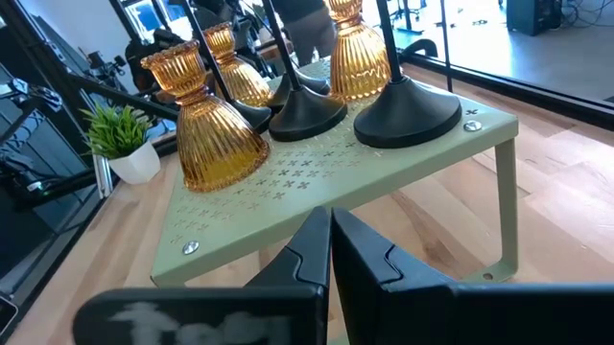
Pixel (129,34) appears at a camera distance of 196 cm.
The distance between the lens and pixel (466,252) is 27 cm.
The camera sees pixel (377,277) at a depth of 6 cm.
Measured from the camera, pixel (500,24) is 345 cm away.
